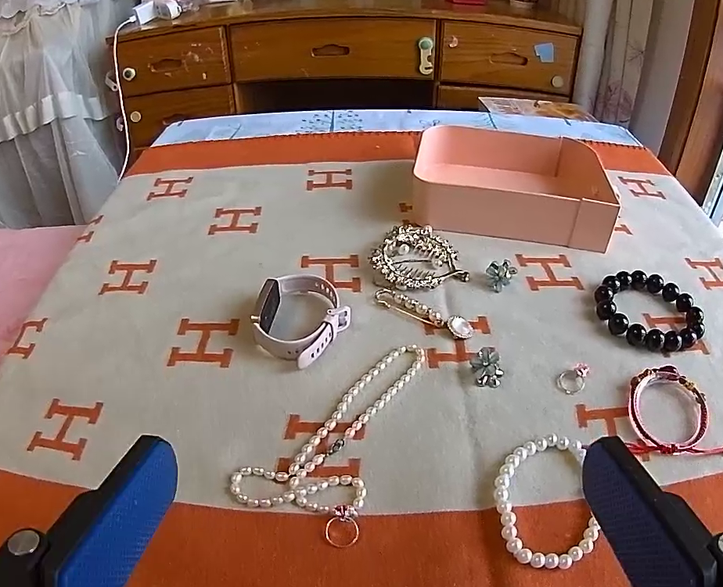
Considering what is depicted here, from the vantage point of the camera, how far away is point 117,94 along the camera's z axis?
43.16 inches

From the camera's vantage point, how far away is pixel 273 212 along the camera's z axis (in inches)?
17.12

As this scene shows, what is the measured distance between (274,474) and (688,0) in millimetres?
1079

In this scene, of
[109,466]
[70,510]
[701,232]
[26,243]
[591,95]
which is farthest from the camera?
[591,95]

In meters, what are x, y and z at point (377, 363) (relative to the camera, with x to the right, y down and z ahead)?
(0.010, 0.044, 0.302)

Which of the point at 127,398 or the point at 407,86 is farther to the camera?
the point at 407,86

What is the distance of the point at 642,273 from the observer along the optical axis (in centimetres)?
34.1

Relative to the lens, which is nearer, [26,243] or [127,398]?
[127,398]

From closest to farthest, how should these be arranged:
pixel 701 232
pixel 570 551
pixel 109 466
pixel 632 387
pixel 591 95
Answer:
1. pixel 570 551
2. pixel 109 466
3. pixel 632 387
4. pixel 701 232
5. pixel 591 95

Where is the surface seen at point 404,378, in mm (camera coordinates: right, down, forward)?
(26, 52, 289)

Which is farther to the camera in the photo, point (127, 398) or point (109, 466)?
point (127, 398)

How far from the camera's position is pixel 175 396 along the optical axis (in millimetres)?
284

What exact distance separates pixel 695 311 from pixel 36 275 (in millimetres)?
786

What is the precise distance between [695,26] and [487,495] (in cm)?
97.8

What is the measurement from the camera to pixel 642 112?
0.941 metres

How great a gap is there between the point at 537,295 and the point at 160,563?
306mm

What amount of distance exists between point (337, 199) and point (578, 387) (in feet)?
0.901

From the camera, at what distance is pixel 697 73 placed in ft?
2.310

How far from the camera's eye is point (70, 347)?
0.315 metres

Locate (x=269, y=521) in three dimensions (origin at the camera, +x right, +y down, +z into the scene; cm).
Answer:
(-4.8, 11.7, 22.4)

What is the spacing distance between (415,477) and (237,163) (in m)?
0.398

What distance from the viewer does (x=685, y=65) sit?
736mm

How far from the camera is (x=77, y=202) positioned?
1.192 metres
